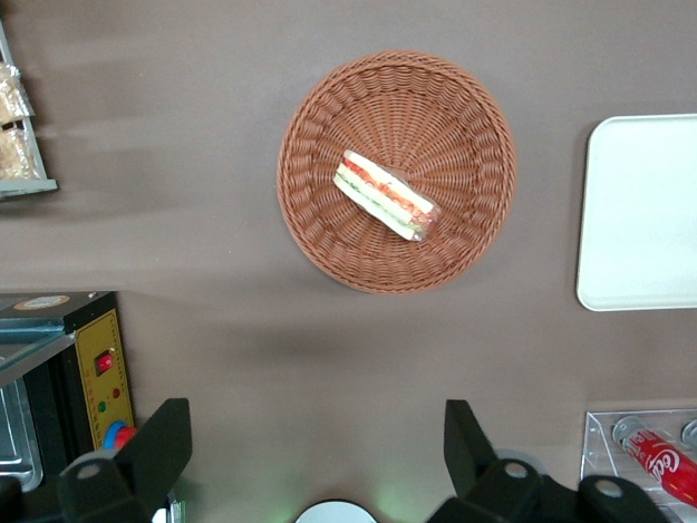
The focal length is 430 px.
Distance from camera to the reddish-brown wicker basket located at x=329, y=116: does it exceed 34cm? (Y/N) Y.
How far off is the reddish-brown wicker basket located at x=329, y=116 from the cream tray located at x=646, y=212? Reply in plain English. Somewhere around 45.0cm.
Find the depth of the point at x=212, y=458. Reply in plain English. Its depth is about 67.7cm.
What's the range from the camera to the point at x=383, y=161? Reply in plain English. It's 55.6cm away.
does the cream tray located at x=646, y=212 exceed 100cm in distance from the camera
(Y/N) N.
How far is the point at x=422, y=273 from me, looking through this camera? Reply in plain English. It's roughly 57.2cm from the lens.
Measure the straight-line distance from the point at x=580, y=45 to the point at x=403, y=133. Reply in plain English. Estimated: 25.1cm.
